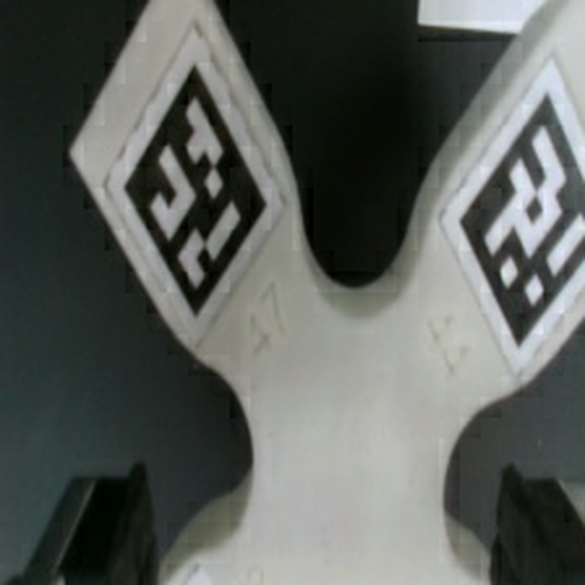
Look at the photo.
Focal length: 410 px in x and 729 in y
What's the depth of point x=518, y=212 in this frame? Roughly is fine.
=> About 8 cm.
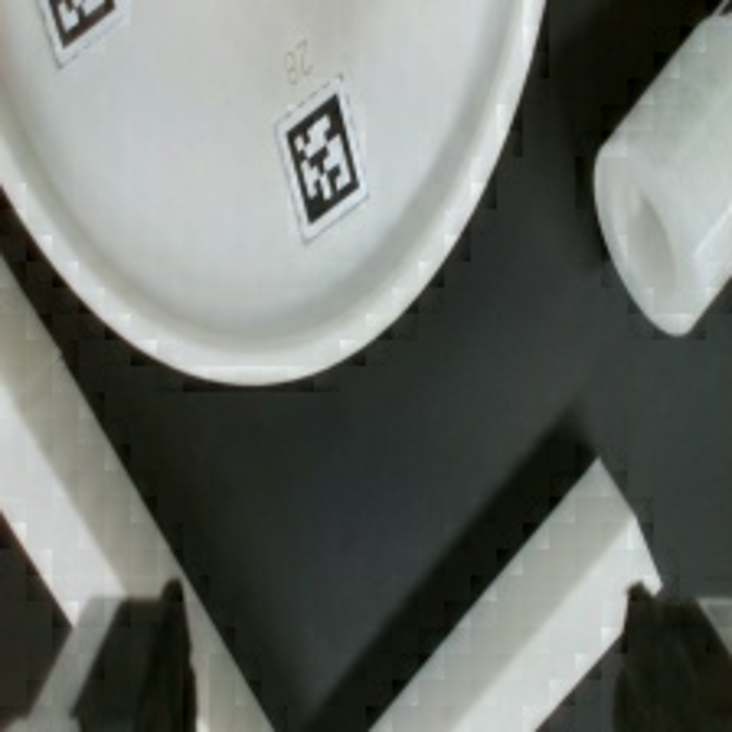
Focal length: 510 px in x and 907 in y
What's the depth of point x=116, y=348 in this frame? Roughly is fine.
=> About 20 cm.
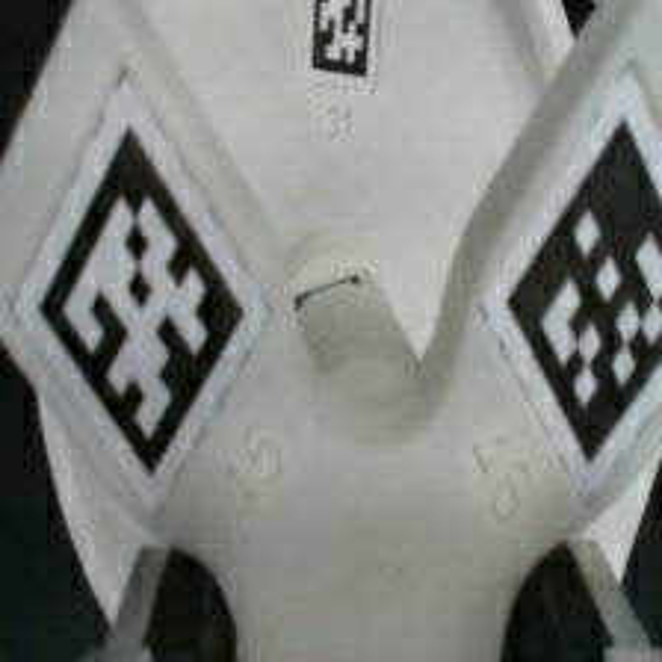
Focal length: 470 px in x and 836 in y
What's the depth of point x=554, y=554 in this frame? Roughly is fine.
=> About 6 cm.
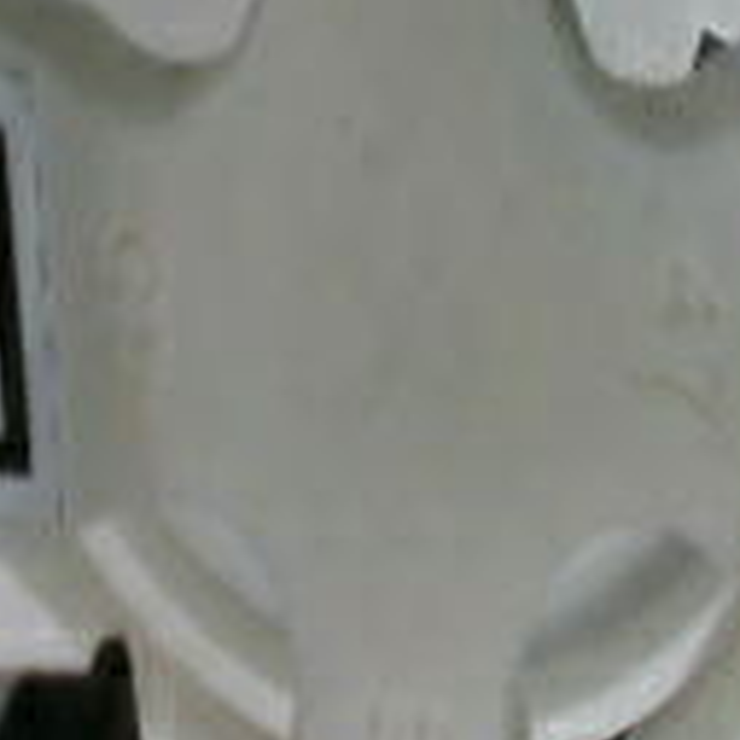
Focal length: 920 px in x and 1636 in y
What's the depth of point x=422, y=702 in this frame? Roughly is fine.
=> About 9 cm.
